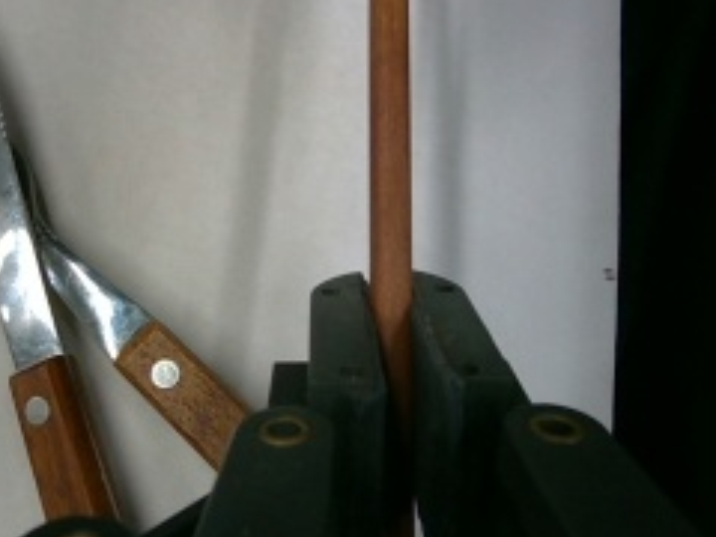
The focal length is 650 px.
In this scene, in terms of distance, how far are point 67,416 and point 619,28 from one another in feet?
0.527

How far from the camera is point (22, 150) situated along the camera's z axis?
0.511ft

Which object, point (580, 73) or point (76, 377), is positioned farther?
point (580, 73)

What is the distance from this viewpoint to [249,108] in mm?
160

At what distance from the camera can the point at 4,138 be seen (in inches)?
5.79

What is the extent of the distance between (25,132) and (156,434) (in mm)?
82

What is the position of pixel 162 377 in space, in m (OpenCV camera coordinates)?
(-0.040, 0.022, 0.131)

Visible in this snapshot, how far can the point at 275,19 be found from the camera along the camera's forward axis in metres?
0.167

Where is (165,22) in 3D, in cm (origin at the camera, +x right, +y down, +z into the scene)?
(-5.0, -6.4, 16.6)

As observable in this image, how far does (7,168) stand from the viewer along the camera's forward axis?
0.476ft

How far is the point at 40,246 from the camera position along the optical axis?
0.144 m

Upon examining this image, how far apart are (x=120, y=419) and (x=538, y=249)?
10.2cm

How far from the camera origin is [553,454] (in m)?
0.066

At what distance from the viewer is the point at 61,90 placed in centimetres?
16.0

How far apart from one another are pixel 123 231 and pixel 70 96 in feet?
0.128

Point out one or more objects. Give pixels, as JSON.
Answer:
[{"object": "chopstick", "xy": [389, 114]}]

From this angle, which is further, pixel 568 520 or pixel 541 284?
pixel 541 284

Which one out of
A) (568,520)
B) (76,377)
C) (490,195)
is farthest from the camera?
(490,195)
